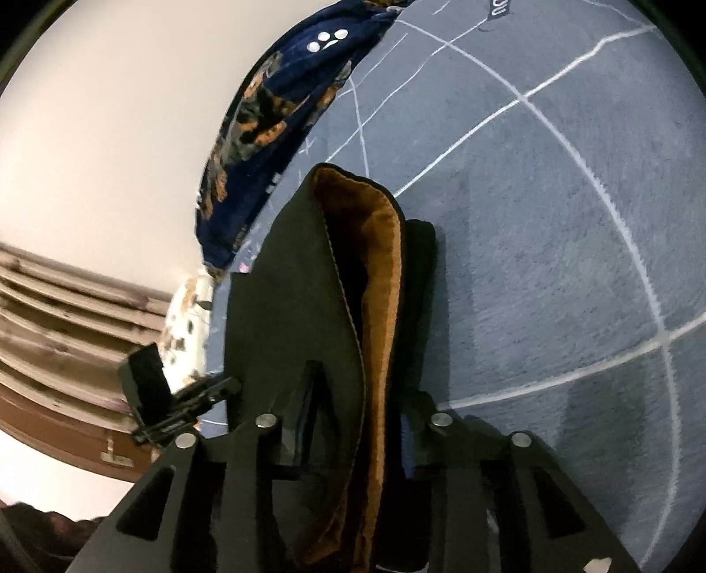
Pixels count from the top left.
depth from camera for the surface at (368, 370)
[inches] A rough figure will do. Approximately 4 inches.
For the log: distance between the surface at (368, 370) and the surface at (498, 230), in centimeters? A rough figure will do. Around 8 centimeters.
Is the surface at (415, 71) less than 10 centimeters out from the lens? No
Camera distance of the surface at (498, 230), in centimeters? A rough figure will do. The surface at (498, 230) sits about 10 centimeters away.
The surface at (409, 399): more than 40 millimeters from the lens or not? Yes
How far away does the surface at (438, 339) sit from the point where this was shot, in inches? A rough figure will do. It's 4 inches away.
